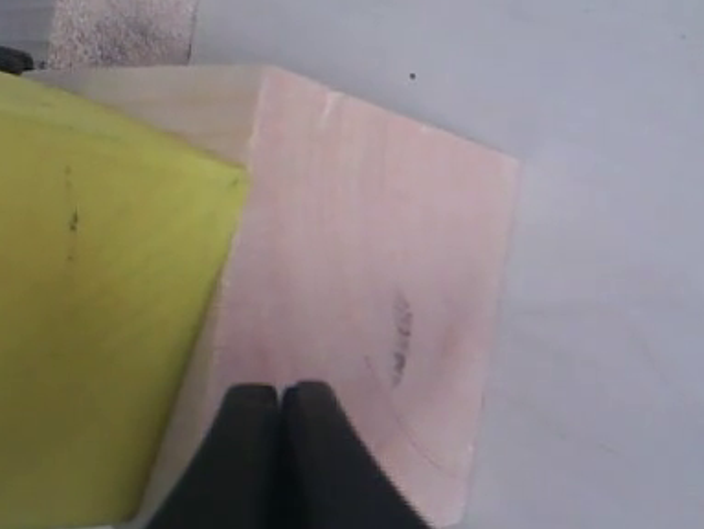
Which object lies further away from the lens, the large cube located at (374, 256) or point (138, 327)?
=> the large cube located at (374, 256)
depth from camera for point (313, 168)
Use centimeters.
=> 15.0 cm
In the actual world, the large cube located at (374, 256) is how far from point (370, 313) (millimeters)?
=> 11 mm
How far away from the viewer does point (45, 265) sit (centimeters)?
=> 12.3 cm
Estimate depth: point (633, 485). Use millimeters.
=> 180 mm
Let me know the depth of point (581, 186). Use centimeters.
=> 19.2 cm
